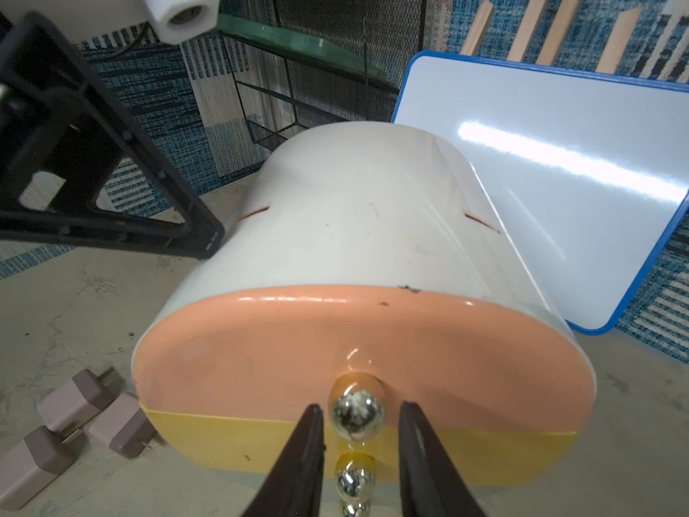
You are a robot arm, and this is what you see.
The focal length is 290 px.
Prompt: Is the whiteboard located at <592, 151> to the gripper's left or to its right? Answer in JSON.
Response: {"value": "right"}

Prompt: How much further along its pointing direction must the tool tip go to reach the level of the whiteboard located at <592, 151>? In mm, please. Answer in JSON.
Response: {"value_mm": 224}

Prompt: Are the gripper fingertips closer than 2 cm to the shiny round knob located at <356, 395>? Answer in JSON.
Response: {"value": true}

